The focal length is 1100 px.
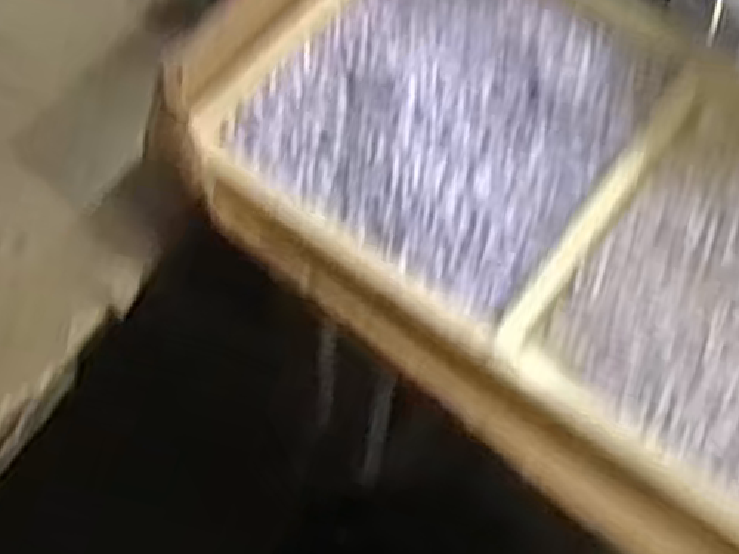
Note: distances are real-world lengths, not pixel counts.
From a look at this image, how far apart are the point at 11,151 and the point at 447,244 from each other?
202 millimetres

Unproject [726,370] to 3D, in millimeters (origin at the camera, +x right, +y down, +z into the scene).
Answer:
(142, 36, 442)

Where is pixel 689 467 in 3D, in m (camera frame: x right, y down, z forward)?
(0.120, 0.070, 0.423)

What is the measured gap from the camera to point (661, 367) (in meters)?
0.44

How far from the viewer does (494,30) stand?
497mm

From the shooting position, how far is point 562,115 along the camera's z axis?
490 millimetres

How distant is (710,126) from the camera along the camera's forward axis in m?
0.50

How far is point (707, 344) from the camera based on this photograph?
1.468ft

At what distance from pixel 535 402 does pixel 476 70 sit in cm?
15.4

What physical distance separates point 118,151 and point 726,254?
0.879 feet

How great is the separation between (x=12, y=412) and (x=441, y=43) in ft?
0.78

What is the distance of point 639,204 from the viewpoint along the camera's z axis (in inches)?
18.70

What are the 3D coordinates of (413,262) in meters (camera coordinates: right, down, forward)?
(0.018, -0.007, 0.451)

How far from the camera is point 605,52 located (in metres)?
0.51

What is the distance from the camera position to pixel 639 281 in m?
0.46

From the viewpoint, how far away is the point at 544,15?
1.667 ft

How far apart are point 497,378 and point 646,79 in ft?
0.57

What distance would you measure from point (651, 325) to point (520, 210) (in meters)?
0.07
